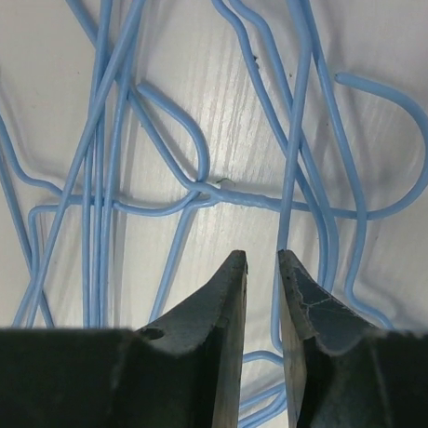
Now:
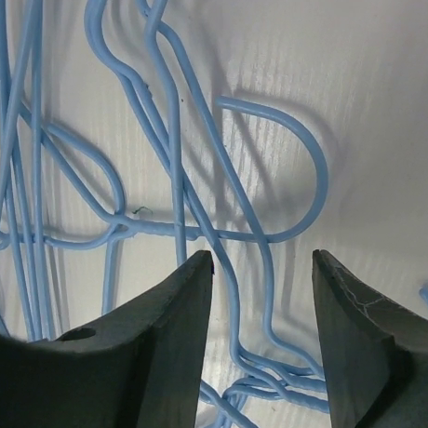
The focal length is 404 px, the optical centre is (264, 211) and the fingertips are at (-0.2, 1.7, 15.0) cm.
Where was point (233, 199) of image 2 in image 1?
[331, 173]
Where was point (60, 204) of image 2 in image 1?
[131, 168]
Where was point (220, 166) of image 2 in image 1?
[332, 141]
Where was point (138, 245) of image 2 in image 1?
[217, 214]
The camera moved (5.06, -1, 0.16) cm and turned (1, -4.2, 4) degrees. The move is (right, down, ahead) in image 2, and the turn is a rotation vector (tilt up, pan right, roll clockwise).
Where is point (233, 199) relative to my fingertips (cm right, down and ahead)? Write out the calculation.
Match in image 1: (331, 173)
Lens distortion: small
Without the rotation = (331, 173) rotated by (-1, 4.2, -4) degrees = (359, 174)
Shift in x = 359 - 233 = 126 px
Pixels from centre = 359 - 264 = 95 px
Depth = (focal length * move right - pixels from centre * move ahead) / shift = (404 * 5.06 - 95 * 0.16) / 126 = (2044.24 - 15.2) / 126 = 2029.04 / 126 = 16.1 cm
Right of the camera = (x - centre x) * depth / focal length = (233 - 264) * 16.1 / 404 = -1.2 cm
Down from the camera = (y - centre y) * depth / focal length = (199 - 211) * 16.1 / 404 = -0.5 cm
Offset = (right, down, depth) - fingertips = (-1.2, -0.5, 16.1) - (-0.2, 1.7, 15.0) = (-1.0, -2.2, 1.1) cm
Between the fingers? no
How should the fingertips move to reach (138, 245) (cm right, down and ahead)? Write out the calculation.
Match in image 1: (217, 214)
Lens distortion: small
Without the rotation = (217, 214) rotated by (-1, 4.2, -4) degrees = (247, 223)
Shift in x = 247 - 138 = 109 px
Pixels from centre = 247 - 264 = -17 px
Depth = (focal length * move right - pixels from centre * move ahead) / shift = (404 * 5.06 - (-17) * 0.16) / 109 = (2044.24 - (-2.72)) / 109 = 2046.96 / 109 = 18.8 cm
Right of the camera = (x - centre x) * depth / focal length = (138 - 264) * 18.8 / 404 = -5.9 cm
Down from the camera = (y - centre y) * depth / focal length = (245 - 211) * 18.8 / 404 = 1.6 cm
Offset = (right, down, depth) - fingertips = (-5.9, 1.6, 18.8) - (-0.2, 1.7, 15.0) = (-5.7, -0.1, 3.8) cm
Between the fingers? no
